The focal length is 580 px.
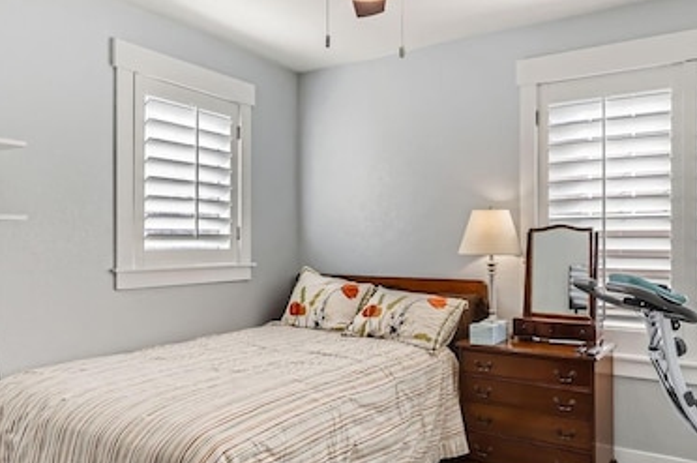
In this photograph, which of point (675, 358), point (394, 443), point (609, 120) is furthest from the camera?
point (609, 120)

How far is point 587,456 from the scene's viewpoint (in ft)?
8.68

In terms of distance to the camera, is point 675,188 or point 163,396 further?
point 675,188

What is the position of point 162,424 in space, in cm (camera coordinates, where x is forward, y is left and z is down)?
(198, 61, 64)

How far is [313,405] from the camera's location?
89.4 inches

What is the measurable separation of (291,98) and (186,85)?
103cm

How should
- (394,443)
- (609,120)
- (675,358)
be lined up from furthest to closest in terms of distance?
1. (609,120)
2. (394,443)
3. (675,358)

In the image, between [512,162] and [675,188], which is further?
[512,162]

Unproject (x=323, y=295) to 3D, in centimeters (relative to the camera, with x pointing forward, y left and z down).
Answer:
(381, 15, 42)

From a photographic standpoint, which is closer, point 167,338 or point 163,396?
point 163,396

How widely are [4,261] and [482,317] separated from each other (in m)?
2.50

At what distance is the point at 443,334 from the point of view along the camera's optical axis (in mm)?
3146

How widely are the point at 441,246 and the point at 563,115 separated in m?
1.12

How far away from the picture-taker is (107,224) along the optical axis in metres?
3.23

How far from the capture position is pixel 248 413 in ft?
6.88

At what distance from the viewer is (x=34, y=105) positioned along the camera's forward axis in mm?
2940

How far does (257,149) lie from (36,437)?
240cm

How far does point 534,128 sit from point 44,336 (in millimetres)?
2827

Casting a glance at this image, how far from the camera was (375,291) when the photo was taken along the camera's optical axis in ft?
12.1

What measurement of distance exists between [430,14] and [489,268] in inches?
59.8

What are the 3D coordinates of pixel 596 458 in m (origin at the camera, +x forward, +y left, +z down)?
(2.66, -1.21, 1.10)

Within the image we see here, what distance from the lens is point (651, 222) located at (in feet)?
9.64

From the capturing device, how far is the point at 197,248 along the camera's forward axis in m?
3.69
